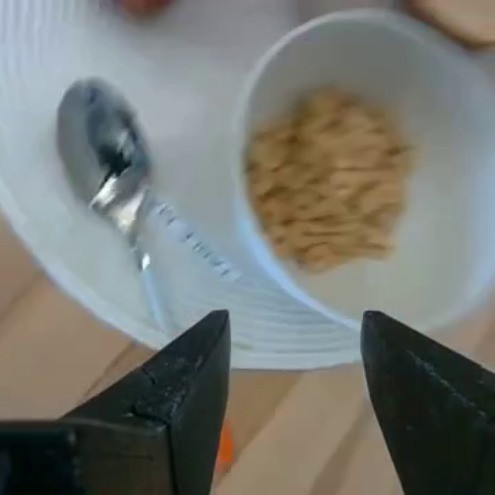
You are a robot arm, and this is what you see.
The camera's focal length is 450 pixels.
> Up or down in the image to point at the spoon @ column 110, row 145? Tell me briefly.
Up, in the image.
> teleop check: sideways distance from claw to the spoon @ column 110, row 145? Tell me briefly.
Just about 8.1 centimetres to the left.
> how far forward must the claw go to be level with the spoon @ column 110, row 145
Tell me briefly.
It's 12.2 centimetres.
